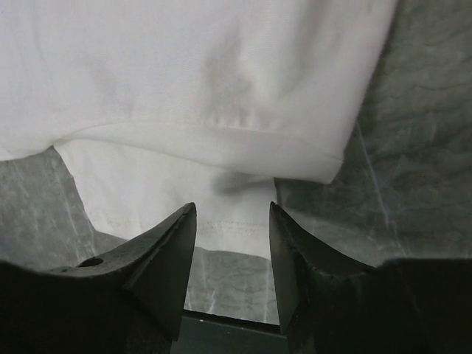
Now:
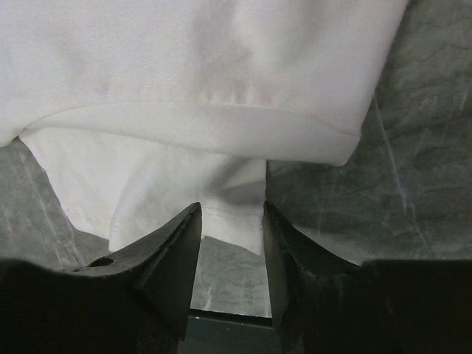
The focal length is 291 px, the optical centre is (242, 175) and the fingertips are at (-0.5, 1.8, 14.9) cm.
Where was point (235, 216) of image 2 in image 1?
[239, 225]
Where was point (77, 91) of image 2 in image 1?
[107, 111]
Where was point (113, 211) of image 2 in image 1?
[133, 215]
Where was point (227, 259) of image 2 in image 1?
[230, 266]
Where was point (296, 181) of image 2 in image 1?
[292, 196]
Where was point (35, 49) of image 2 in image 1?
[75, 74]
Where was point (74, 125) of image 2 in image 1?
[102, 139]
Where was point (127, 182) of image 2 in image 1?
[145, 190]
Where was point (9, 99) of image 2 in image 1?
[50, 114]
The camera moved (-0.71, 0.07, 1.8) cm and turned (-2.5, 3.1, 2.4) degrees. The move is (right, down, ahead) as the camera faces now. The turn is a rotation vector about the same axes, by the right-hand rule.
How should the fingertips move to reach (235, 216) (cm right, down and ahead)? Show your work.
In image 1: (239, 225)
Lens distortion: small, but the shift is too small to rely on once the turn is undone
Depth ≈ 15.7 cm
Right of the camera = (x - centre x) · depth / focal length = (235 - 242) · 15.7 / 291 = -0.4 cm
Down from the camera = (y - centre y) · depth / focal length = (216 - 175) · 15.7 / 291 = 2.2 cm
From the fingertips = (right, down, depth) - fingertips = (-0.4, 2.2, 15.7) - (-0.5, 1.8, 14.9) = (0.1, 0.4, 0.8) cm
Between the fingers? yes
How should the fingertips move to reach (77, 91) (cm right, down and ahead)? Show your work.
In image 1: (107, 111)
Lens distortion: small
With the camera's turn undone = (107, 111) rotated by (2.5, -3.1, -2.4) degrees = (83, 102)
Parallax in y = 102 - 91 = 11 px
Pixels from centre = 102 - 175 = -73 px
Depth = (focal length · move down - pixels from centre · move ahead) / parallax = (291 · 0.07 - (-73) · 1.8) / 11 = (20.37 - (-131.4)) / 11 = 151.77 / 11 = 13.8 cm
Right of the camera = (x - centre x) · depth / focal length = (77 - 242) · 13.8 / 291 = -7.8 cm
Down from the camera = (y - centre y) · depth / focal length = (91 - 175) · 13.8 / 291 = -4.0 cm
From the fingertips = (right, down, depth) - fingertips = (-7.8, -4.0, 13.8) - (-0.5, 1.8, 14.9) = (-7.3, -5.8, -1.1) cm
Between the fingers? no
